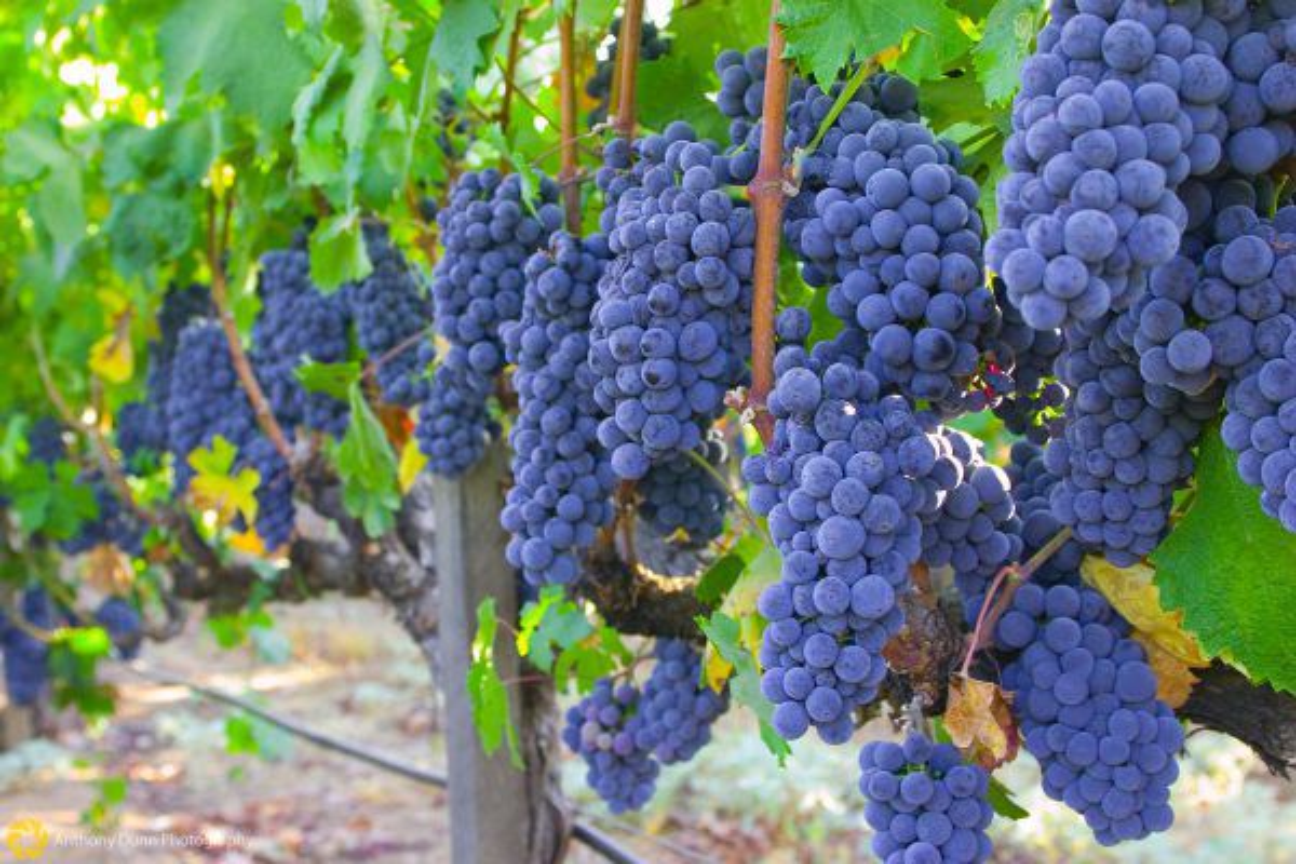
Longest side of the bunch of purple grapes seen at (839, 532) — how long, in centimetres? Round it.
around 16 cm
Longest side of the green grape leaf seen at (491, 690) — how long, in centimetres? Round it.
around 10 cm
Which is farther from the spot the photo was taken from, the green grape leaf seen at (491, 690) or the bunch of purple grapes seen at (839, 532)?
the green grape leaf
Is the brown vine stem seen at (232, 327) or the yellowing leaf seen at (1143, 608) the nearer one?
the yellowing leaf
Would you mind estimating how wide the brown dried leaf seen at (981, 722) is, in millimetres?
around 30 mm
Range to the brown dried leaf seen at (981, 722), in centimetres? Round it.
around 92 cm
